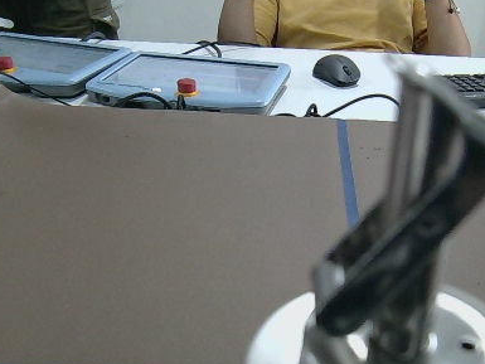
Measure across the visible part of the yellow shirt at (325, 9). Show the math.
Actual size ≈ 41.7 cm
Endpoints: (255, 9), (423, 9)
Size in pixels = 423 - 255 = 168 px
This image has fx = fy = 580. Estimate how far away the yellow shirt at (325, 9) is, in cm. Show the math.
Depth = focal length * actual size / size in pixels = 580 * 41.7 / 168 = 144.0 cm
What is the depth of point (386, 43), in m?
1.374
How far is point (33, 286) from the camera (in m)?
0.374
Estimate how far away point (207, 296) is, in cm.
37.5
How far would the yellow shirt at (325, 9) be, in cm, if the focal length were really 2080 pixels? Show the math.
Depth = focal length * actual size / size in pixels = 2080 * 41.7 / 168 = 516.3 cm
